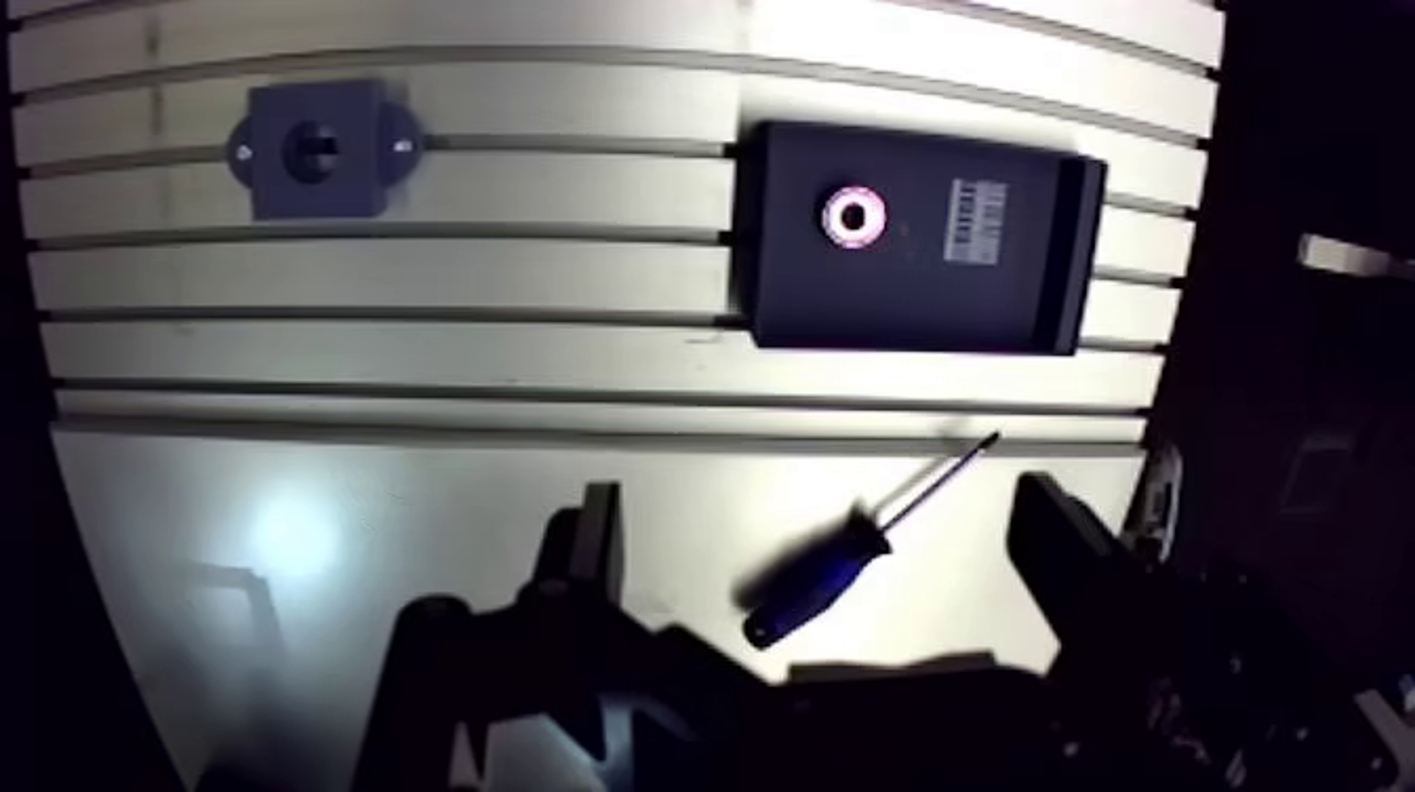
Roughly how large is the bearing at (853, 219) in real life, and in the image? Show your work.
True size ≈ 3.3 cm
Edges: (853, 188), (853, 247)
Size in pixels = 247 - 188 = 59 px
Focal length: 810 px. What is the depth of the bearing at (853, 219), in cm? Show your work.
Distance = focal length * true size / size in pixels = 810 * 3.3 / 59 = 45.3 cm
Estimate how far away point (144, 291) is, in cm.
42.9
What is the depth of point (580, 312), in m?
0.468
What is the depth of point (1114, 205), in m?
0.461
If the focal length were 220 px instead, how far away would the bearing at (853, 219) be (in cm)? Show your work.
Distance = focal length * true size / size in pixels = 220 * 3.3 / 59 = 12.3 cm
